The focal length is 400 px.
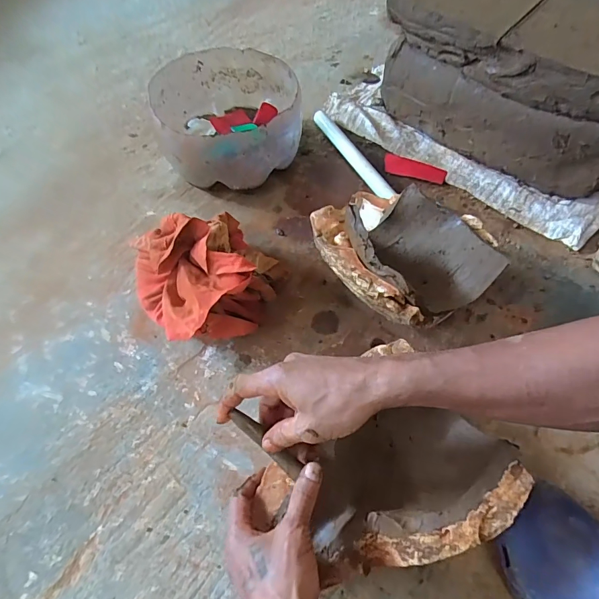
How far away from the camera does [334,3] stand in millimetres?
1051

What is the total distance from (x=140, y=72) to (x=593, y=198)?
0.922 m

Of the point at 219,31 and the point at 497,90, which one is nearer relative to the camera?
the point at 497,90

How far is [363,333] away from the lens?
1.803 feet

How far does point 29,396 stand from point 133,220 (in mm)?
302

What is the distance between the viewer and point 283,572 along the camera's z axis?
304 millimetres

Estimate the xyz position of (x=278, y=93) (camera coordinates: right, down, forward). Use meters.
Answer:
(-0.038, -0.371, 0.722)

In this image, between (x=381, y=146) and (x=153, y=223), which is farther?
(x=381, y=146)

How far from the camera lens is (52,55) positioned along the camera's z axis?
919mm

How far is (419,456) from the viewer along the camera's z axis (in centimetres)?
44.0

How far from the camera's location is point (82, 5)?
104.4 centimetres

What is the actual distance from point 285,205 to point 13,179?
48.9 cm

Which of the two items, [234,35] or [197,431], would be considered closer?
[197,431]

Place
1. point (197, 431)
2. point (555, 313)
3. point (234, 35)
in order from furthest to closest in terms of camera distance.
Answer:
point (234, 35) > point (555, 313) > point (197, 431)

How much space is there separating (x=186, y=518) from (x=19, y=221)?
54.3 centimetres

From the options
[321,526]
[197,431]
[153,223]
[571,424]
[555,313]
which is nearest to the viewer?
[571,424]

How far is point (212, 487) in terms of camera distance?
0.451 metres

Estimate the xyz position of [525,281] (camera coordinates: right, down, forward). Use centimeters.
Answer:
(32.8, -2.7, 58.1)

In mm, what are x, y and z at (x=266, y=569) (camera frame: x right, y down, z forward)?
(-25, 210, 311)

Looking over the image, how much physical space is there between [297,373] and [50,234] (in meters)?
0.525

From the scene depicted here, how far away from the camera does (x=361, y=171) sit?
2.245 feet

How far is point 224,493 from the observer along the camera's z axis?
1.469 feet

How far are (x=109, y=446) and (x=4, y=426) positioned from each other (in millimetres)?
132
